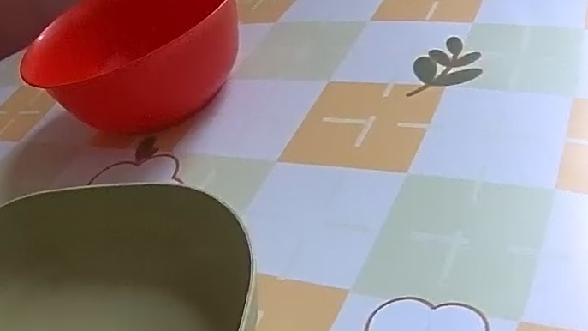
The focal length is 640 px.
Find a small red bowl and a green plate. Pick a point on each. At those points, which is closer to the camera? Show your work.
Small red bowl: pixel (164, 14), depth ≈ 34.2 cm
Green plate: pixel (64, 292), depth ≈ 21.1 cm
Comparison: 21.1 < 34.2
Closer: green plate
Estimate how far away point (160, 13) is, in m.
0.34
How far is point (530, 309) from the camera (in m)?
0.17
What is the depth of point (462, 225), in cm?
20.3
